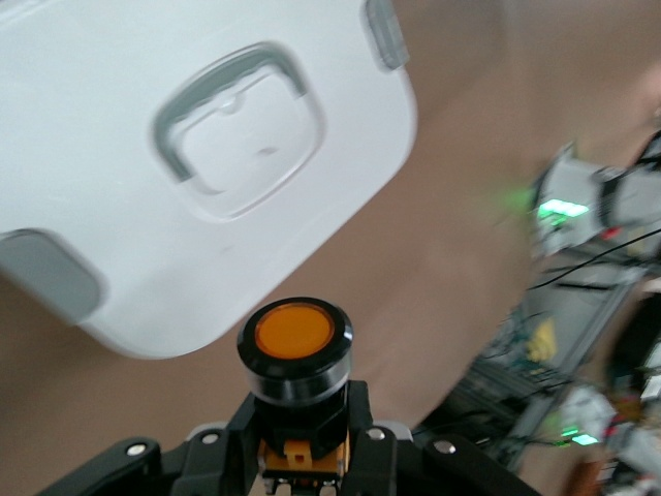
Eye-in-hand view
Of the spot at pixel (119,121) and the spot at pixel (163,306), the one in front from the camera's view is the spot at pixel (119,121).
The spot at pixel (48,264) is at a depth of 9.3 inches.
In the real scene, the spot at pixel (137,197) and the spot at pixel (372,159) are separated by 8.0 inches, point to point.
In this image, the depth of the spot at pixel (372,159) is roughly 14.5 inches.
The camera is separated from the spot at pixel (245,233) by 12.2 inches.
